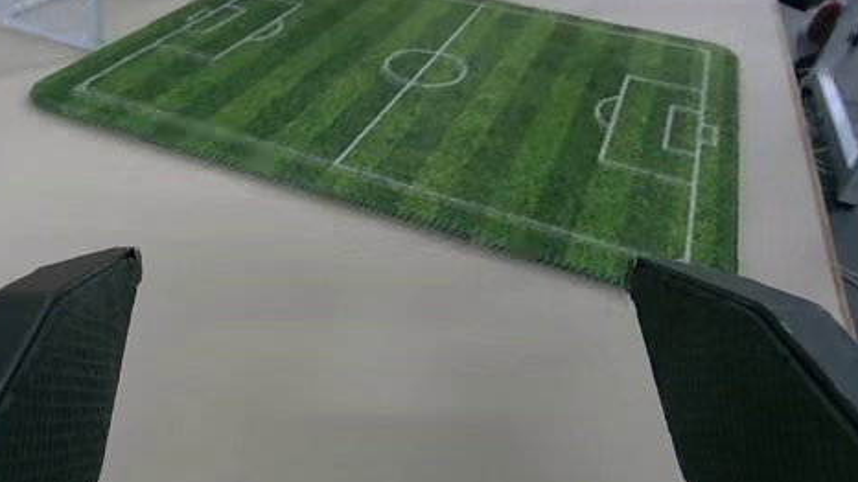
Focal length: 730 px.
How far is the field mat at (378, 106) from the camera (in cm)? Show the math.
Actual size ≈ 23.7 cm
Edge pixels: (100, 50), (737, 179)
Apparent size = √((737 - 100)² + (179 - 50)²) = 650 px
Depth = focal length · actual size / apparent size = 730 · 23.7 / 650 = 26.6 cm
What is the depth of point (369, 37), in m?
0.32
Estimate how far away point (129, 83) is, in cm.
26.9
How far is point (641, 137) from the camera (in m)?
0.25
